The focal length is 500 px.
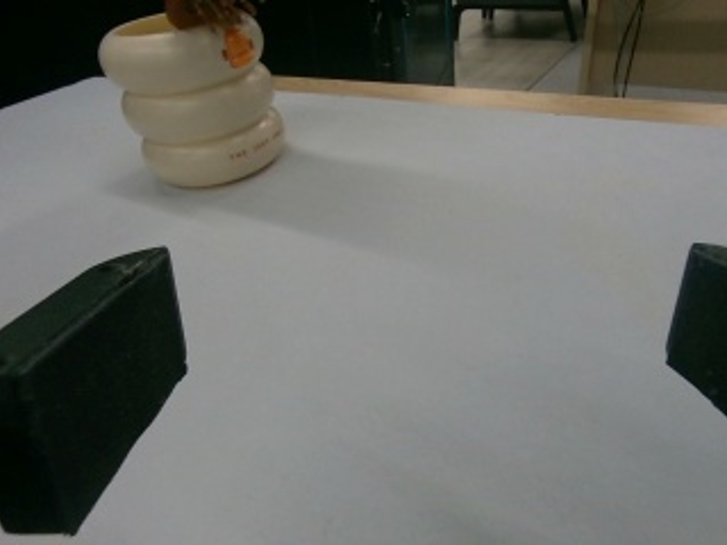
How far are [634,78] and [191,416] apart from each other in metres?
1.487

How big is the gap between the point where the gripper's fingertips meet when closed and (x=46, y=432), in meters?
0.074

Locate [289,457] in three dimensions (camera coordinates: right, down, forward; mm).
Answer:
(-25, 64, 171)

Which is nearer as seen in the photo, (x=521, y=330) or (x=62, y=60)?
(x=521, y=330)

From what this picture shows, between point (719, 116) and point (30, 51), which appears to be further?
point (30, 51)

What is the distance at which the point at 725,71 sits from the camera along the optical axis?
1146mm

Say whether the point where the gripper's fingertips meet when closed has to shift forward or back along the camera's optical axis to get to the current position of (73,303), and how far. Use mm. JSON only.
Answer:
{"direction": "back", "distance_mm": 40}

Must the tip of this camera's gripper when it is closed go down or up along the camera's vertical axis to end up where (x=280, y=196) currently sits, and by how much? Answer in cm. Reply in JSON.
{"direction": "up", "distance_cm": 5.6}

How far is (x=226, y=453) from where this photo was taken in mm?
177

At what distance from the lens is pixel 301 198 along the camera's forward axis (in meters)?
0.318

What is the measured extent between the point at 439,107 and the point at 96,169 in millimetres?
283

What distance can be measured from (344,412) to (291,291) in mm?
79

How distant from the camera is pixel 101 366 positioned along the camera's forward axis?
0.071m

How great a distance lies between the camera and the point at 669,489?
140mm

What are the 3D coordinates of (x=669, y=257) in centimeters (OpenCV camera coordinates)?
(14.2, -0.7, 22.0)

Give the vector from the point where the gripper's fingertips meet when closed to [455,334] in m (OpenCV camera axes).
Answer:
(0.023, 0.020, 0.092)

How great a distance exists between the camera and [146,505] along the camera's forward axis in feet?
0.542

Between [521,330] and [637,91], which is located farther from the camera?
[637,91]

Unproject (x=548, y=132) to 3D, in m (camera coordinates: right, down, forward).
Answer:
(0.132, -0.100, 0.344)

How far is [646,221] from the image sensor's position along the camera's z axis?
245mm

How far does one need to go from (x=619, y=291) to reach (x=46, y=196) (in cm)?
38.9

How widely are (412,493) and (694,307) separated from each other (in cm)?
10.4

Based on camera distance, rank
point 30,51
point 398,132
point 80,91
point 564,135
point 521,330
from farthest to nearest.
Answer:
1. point 30,51
2. point 80,91
3. point 398,132
4. point 564,135
5. point 521,330

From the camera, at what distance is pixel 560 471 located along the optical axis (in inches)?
5.93

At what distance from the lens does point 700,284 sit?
0.264 ft

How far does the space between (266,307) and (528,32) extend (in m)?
3.634

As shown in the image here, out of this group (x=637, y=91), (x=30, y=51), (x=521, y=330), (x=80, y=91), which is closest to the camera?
(x=521, y=330)
